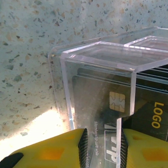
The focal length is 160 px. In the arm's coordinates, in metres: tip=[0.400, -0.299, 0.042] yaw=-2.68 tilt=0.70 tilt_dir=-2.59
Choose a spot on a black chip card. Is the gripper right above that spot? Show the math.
Black chip card: at (154, 110)
Where the gripper would land: (102, 136)
Gap right in the picture: about 0.012 m
Gap up in the picture: about 0.025 m
Picture right, in the arm's axes = (cos(yaw), sin(yaw)) = (cos(-2.68), sin(-2.68)) = (-0.895, -0.445)
Picture up, in the arm's axes = (-sin(yaw), cos(yaw)) = (0.445, -0.895)
Move = gap right * picture right + gap up * picture up = 0.012 * (-0.895, -0.445) + 0.025 * (0.445, -0.895) = (0.000, -0.028) m
Goal = tip + move = (0.400, -0.299) + (0.000, -0.028) = (0.400, -0.327) m
Distance to move = sqrt(0.000^2 + (-0.028)^2) = 0.028 m
Lined up (within 0.02 m)? 0.028 >= 0.02, so no
